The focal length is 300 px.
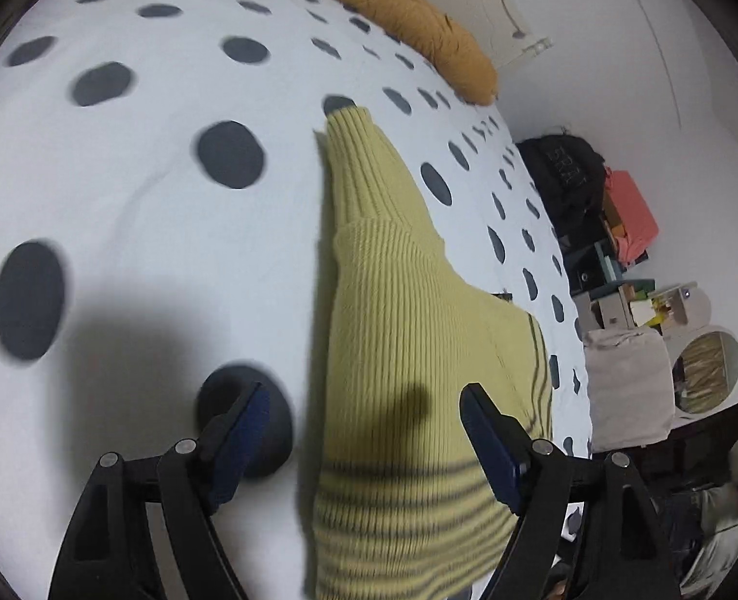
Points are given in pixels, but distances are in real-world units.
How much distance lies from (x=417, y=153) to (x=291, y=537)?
389 millimetres

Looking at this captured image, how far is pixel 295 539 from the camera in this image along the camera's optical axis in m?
0.11

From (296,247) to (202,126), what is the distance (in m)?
0.11

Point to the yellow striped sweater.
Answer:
(399, 366)

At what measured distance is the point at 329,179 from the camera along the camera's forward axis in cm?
21.4

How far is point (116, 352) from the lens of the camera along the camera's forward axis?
0.09m

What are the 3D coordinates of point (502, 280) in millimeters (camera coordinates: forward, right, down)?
(369, 177, -27)

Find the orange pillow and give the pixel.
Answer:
(418,33)

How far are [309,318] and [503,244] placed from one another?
374mm

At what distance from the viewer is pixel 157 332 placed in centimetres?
10.9

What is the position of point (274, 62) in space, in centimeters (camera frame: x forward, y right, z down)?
(22.7, -9.7, -24.8)

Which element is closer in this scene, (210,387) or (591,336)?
(210,387)

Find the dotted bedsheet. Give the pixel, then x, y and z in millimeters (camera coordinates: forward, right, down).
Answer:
[127,198], at (112, -126, -54)

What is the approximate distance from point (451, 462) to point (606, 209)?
1.88 m

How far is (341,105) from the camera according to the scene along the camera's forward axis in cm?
27.0

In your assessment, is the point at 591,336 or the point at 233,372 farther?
the point at 591,336

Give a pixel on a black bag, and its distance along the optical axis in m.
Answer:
(562, 173), 1.232 m

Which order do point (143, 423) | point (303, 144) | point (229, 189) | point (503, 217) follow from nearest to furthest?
point (143, 423) → point (229, 189) → point (303, 144) → point (503, 217)

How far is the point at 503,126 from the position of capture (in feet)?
3.36

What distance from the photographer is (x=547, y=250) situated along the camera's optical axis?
2.165 feet

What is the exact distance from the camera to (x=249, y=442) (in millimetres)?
84
